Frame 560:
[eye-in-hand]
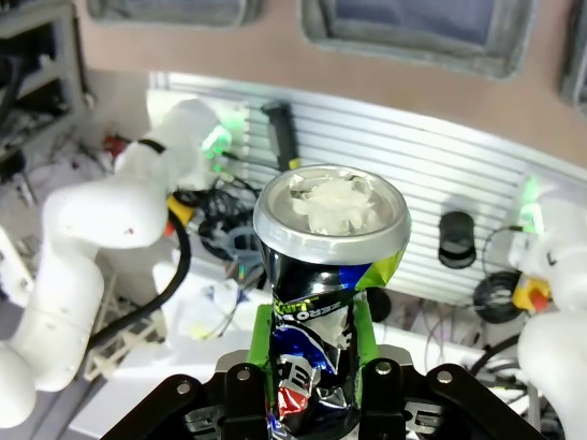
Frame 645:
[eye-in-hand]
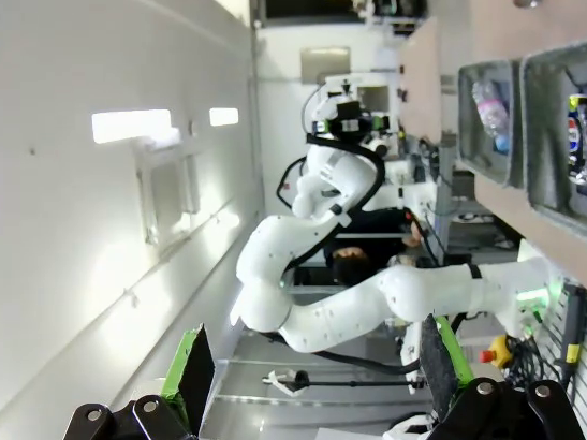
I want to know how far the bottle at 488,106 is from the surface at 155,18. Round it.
115 inches

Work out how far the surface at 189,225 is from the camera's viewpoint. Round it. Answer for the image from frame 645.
132 inches

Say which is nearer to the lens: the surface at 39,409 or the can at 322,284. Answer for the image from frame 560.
the can at 322,284

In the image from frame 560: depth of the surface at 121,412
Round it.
38 inches

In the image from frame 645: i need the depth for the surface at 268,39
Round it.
210 inches

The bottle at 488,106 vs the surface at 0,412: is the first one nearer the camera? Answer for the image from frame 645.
yes

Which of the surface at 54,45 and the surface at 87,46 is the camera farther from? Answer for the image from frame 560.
the surface at 54,45

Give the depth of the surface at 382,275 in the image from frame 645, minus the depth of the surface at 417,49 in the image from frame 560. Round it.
16 inches

